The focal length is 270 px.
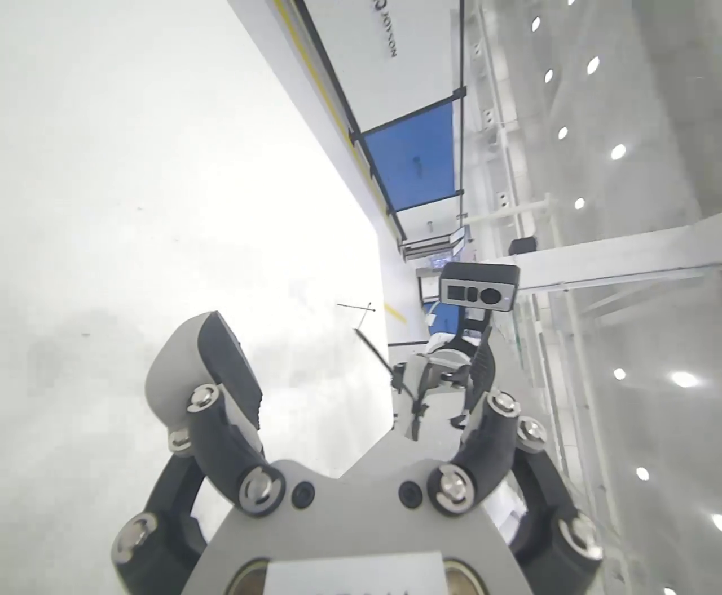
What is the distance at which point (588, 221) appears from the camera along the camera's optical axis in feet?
11.046

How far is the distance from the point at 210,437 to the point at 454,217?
347.8cm

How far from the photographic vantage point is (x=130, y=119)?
0.177 metres

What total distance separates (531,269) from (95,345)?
3.427 meters

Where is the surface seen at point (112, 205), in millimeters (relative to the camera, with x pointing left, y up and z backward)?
(160, 72, -163)

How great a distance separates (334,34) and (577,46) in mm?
3733

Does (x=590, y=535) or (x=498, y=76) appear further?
(x=498, y=76)

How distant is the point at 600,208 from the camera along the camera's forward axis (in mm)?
3169

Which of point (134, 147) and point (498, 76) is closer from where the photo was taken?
point (134, 147)

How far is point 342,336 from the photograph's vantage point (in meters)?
0.479

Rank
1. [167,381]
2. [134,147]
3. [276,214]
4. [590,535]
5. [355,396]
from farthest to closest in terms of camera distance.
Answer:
[355,396], [276,214], [134,147], [167,381], [590,535]

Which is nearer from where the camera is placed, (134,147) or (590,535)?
(590,535)

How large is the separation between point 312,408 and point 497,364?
11.95 inches

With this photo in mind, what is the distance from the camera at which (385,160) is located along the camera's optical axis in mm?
2502

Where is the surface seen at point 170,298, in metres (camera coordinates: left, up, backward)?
(0.142, 0.013, -0.192)

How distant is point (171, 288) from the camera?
0.194m

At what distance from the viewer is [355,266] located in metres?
0.590

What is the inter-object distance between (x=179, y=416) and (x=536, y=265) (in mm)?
3436

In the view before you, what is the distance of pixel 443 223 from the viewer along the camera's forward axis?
10.450 feet

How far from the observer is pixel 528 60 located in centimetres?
367.3

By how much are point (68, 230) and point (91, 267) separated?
2.3 cm

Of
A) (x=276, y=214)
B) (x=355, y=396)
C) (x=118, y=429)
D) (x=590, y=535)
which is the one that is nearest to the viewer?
(x=590, y=535)

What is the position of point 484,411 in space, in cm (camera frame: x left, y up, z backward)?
(-4.0, -3.0, -7.9)
